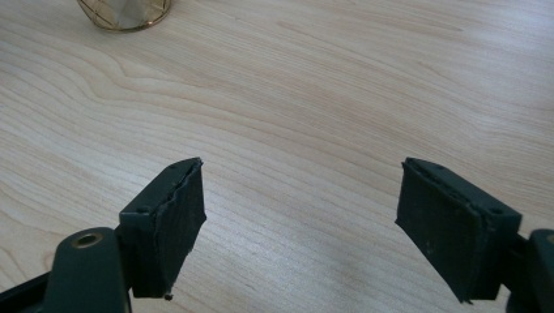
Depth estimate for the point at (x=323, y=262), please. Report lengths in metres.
Roughly 0.137 metres
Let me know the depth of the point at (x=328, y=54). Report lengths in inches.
Roughly 8.6 inches
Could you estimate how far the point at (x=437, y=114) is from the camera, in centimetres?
Roughly 18.6 centimetres
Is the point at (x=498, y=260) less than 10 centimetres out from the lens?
Yes
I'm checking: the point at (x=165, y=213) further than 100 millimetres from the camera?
No
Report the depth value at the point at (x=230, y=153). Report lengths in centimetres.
Roughly 17.0 centimetres
